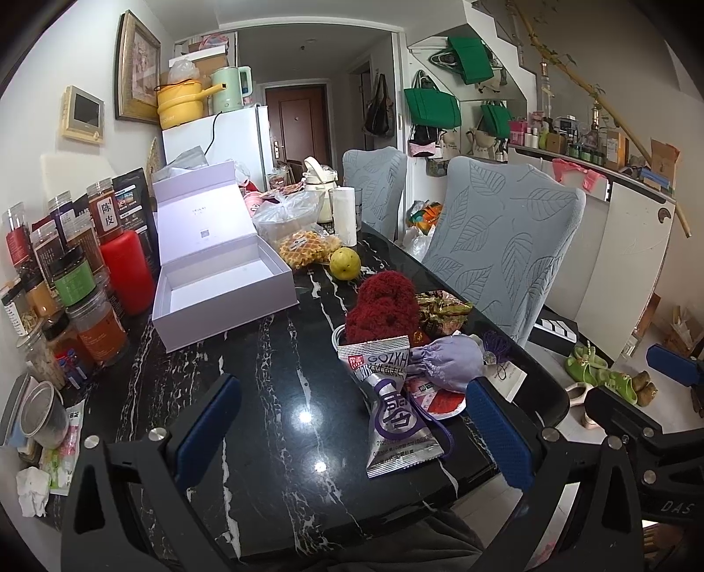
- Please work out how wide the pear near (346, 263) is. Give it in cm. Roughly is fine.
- approx. 5 cm
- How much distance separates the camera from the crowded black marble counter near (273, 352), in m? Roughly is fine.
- approx. 0.33 m
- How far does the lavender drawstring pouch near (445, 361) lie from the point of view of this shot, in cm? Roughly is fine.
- approx. 24 cm
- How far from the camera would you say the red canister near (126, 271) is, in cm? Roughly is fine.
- approx. 37 cm
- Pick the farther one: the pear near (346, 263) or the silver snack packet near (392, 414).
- the pear
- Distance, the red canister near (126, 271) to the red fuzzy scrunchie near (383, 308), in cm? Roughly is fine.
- approx. 46 cm
